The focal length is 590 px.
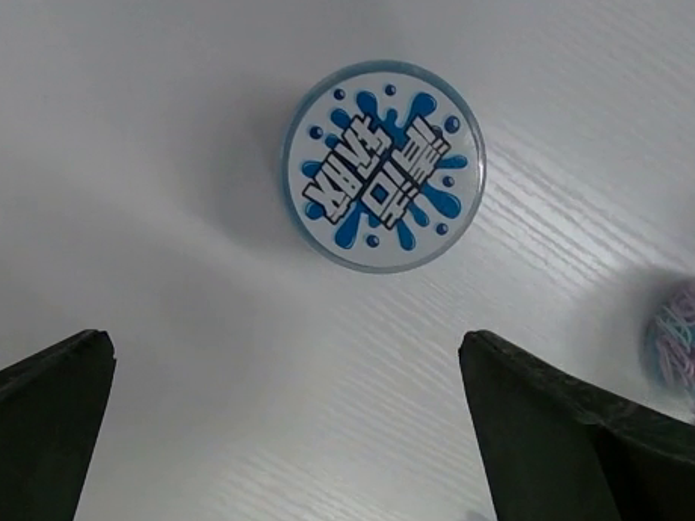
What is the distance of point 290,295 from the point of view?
0.245m

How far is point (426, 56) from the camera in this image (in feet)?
0.796

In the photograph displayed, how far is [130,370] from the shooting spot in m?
0.240

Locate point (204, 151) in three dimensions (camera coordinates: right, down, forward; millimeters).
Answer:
(-58, -44, 236)

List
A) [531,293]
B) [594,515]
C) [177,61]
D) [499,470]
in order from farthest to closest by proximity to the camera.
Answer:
[531,293]
[177,61]
[499,470]
[594,515]

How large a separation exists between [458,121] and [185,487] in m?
0.185

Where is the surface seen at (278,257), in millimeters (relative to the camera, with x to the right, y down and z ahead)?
(-29, -1, 243)

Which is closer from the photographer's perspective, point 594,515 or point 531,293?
point 594,515

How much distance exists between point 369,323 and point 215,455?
87 mm

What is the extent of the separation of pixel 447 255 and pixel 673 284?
0.099 m

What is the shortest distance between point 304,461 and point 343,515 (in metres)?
0.030

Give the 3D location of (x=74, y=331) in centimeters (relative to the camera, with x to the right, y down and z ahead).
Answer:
(-11.3, 2.9, 23.6)

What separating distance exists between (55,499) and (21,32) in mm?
191

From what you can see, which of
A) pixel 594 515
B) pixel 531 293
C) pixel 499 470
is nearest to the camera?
pixel 594 515

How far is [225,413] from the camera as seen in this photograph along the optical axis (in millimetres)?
246

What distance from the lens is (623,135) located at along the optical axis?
254mm

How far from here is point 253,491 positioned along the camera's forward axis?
25.0 cm

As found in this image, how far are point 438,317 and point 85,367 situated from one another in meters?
0.157

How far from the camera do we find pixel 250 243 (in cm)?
24.1

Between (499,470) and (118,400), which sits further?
(118,400)

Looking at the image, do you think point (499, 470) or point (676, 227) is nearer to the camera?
point (499, 470)

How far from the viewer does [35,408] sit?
10.6 centimetres

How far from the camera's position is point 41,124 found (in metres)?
0.229
